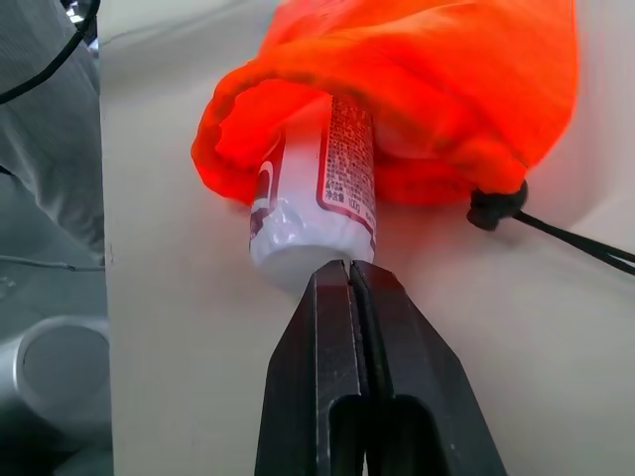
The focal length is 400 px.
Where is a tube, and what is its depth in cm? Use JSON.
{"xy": [315, 189], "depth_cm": 10.8}
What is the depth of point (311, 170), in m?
0.11
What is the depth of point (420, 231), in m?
0.12
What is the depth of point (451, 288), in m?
0.11
